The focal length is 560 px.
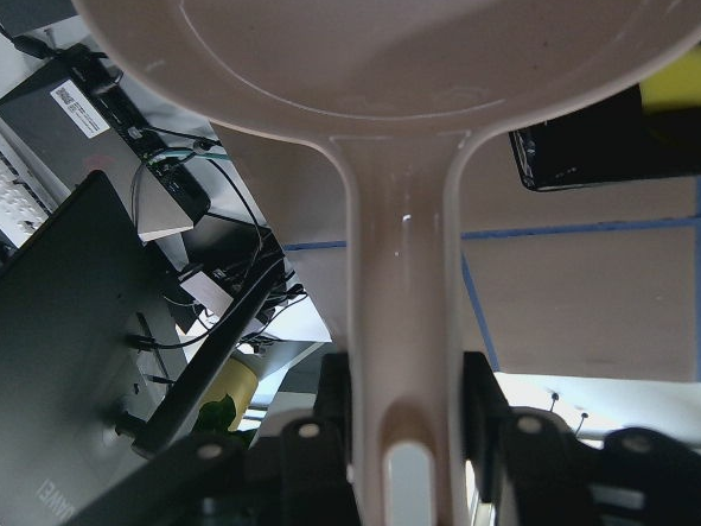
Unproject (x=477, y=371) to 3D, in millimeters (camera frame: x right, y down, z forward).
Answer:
(32, 27, 140)

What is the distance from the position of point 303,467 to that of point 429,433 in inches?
2.08

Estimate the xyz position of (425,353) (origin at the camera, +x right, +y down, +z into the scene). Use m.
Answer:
(0.019, 0.023, 0.143)

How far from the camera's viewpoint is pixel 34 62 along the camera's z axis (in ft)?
2.212

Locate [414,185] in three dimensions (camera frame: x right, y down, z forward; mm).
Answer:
(17, -20, 146)

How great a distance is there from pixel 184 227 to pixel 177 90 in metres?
0.683

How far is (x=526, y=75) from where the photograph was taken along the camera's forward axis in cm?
18.4

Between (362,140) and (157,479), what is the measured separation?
0.313 feet

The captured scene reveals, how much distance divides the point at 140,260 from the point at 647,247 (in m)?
0.634

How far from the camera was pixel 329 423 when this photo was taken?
4.33 inches

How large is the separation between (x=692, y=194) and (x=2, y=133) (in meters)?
0.871

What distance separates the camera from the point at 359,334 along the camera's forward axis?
146 mm

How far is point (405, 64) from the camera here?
19.4 centimetres

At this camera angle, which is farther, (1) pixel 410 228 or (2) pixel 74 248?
(2) pixel 74 248

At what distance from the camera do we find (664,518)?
0.095 meters

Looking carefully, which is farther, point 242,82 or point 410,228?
point 242,82

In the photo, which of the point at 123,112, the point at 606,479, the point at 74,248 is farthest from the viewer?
the point at 123,112

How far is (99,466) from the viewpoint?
28.04 inches

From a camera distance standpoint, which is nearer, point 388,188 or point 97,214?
point 388,188

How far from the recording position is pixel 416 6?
0.623ft

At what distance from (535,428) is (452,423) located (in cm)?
3.8

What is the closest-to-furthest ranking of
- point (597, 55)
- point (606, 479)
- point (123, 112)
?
point (606, 479) → point (597, 55) → point (123, 112)

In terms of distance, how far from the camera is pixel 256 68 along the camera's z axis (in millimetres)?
194
